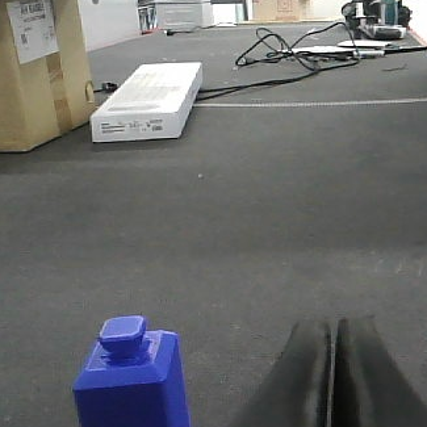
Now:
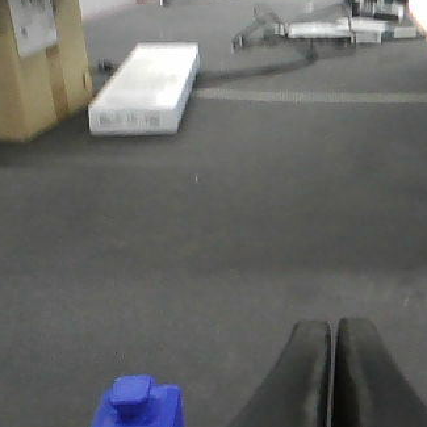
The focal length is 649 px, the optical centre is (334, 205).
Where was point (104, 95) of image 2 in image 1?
[106, 105]
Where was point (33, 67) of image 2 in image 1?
[34, 75]
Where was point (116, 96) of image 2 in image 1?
[118, 106]
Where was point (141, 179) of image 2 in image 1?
[143, 177]
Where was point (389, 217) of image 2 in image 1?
[398, 199]
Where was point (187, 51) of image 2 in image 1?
[189, 66]
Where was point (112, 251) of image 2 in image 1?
[112, 240]
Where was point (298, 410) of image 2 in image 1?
on the gripper
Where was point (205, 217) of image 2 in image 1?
[208, 207]
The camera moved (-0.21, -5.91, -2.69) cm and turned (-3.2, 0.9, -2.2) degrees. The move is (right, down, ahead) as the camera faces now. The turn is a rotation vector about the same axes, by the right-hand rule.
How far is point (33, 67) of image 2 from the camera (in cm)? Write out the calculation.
Same point in image 1: (34, 75)
Lens distortion: small
With the camera's turn undone = (34, 75) rotated by (3.2, -0.9, 2.2) degrees = (23, 24)
Disparity in y = 24 − 67 = -43 px
Pixels from centre = 24 − 205 = -181 px
Depth = (focal length × move down − pixels from centre × move ahead) ÷ disparity = (649 × (-5.91) − (-181) × (-2.69)) ÷ (-43) = (-3835.59 − 486.89) ÷ (-43) = -4322.48 ÷ (-43) = 100.5 cm
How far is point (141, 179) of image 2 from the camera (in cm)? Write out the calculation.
Same point in image 1: (143, 177)
Lens distortion: small
With the camera's turn undone = (143, 177) rotated by (3.2, -0.9, 2.2) degrees = (133, 133)
Disparity in y = 133 − 179 = -46 px
Pixels from centre = 133 − 205 = -72 px
Depth = (focal length × move down − pixels from centre × move ahead) ÷ disparity = (649 × (-5.91) − (-72) × (-2.69)) ÷ (-46) = (-3835.59 − 193.68) ÷ (-46) = -4029.27 ÷ (-46) = 87.6 cm
